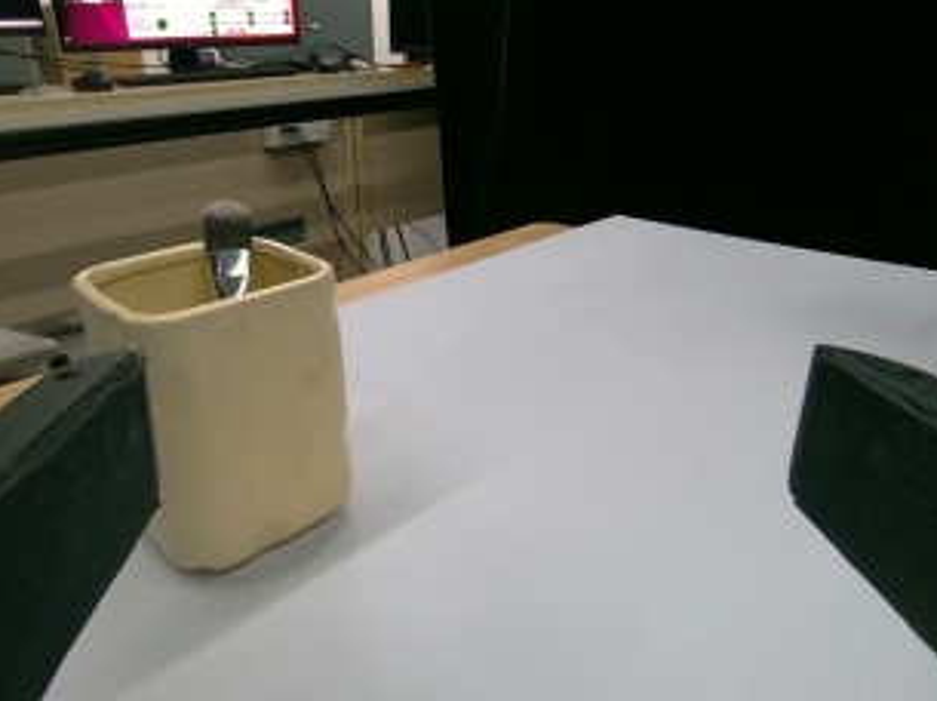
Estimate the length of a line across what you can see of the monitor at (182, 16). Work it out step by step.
True size ≈ 60.8 cm
Endpoints: (53, 16), (299, 16)
Apparent size = 299 − 53 = 246 px
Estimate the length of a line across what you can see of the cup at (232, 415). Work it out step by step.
True size ≈ 13.1 cm
Endpoints: (195, 243), (261, 549)
Apparent size = √((261 − 195)² + (549 − 243)²) = 313 px
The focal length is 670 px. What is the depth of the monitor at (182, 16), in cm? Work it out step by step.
Depth = focal length × true size ÷ apparent size = 670 × 60.8 ÷ 246 = 165.6 cm
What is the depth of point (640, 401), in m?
0.368
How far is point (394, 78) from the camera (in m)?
1.501
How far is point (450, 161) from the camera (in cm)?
163.1
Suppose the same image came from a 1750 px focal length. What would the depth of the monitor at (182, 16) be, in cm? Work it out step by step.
Depth = focal length × true size ÷ apparent size = 1750 × 60.8 ÷ 246 = 432.5 cm
